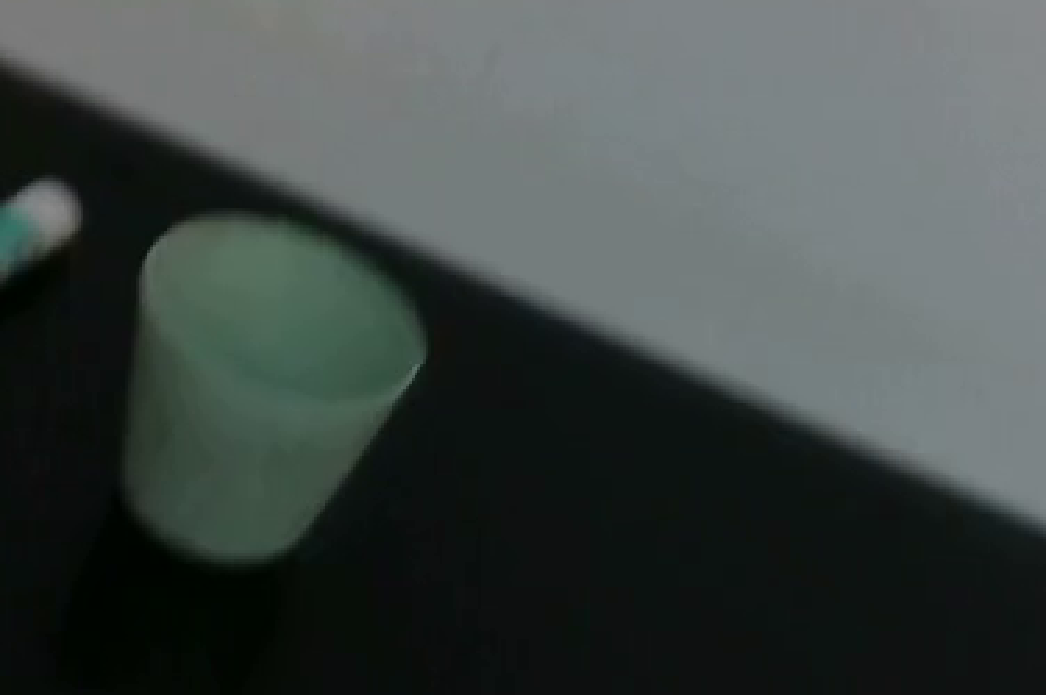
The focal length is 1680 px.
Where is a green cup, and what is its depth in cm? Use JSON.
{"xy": [276, 354], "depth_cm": 58.2}
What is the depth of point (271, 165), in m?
0.771
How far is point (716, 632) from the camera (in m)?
0.658
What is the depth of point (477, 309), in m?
0.737
